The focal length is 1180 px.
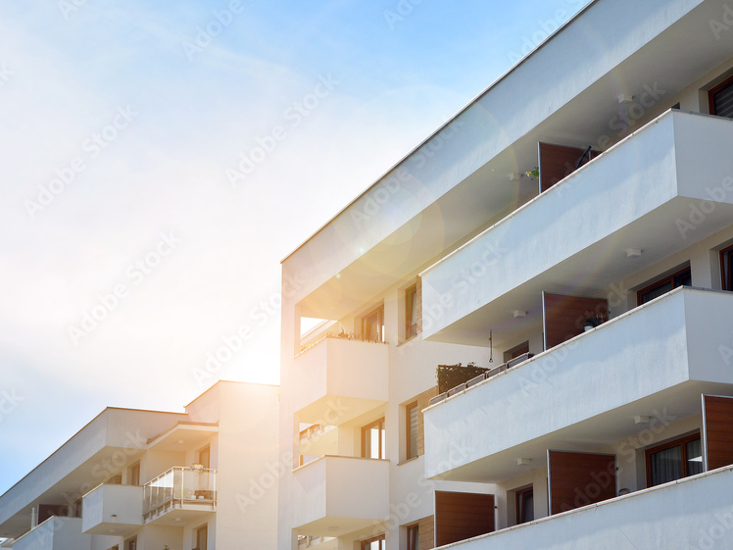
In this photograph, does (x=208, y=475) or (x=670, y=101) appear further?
(x=208, y=475)

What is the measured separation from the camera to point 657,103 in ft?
63.5

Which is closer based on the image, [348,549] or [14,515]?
[348,549]

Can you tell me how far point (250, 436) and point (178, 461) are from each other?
5.08 meters

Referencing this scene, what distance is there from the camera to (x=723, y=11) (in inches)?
651

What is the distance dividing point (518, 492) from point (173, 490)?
17.1m

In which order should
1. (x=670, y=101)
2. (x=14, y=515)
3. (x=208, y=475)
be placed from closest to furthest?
(x=670, y=101) → (x=208, y=475) → (x=14, y=515)

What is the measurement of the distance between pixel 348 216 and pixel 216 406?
475 inches

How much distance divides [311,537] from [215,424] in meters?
8.03

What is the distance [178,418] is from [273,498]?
6.42 m

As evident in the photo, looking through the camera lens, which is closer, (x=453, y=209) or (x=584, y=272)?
(x=584, y=272)

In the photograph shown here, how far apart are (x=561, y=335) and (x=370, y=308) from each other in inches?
386

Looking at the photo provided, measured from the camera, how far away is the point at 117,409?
41837 millimetres

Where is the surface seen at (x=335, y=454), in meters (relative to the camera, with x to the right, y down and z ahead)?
(-0.79, 4.58, 30.21)

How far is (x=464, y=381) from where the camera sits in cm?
2313

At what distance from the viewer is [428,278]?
23660 millimetres

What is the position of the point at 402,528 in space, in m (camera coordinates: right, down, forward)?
(0.79, 5.58, 26.06)

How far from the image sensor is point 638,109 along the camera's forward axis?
19.7 meters

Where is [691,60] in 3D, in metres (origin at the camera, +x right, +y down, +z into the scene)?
(4.88, -3.22, 17.90)

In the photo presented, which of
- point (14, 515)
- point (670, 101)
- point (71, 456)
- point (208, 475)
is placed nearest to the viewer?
point (670, 101)

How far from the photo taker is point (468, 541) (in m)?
21.1

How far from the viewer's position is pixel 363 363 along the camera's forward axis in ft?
90.0

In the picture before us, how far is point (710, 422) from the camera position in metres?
15.8
